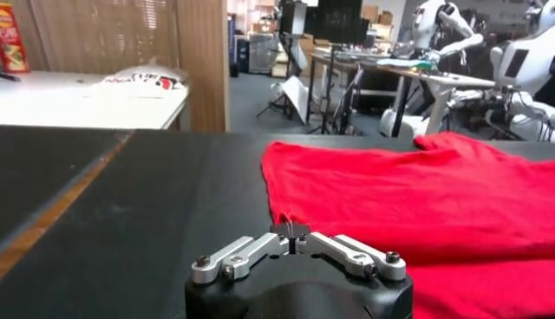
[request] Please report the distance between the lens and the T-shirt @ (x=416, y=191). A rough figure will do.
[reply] It's about 39 centimeters away.
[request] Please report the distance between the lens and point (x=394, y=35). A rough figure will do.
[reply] It's about 657 centimeters away.
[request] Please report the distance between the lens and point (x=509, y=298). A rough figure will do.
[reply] It's about 23 centimeters away.
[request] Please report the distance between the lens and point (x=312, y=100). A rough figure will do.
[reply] It's about 351 centimeters away.
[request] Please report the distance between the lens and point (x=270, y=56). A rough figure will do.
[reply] It's about 591 centimeters away.
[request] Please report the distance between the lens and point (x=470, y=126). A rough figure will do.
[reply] It's about 352 centimeters away.
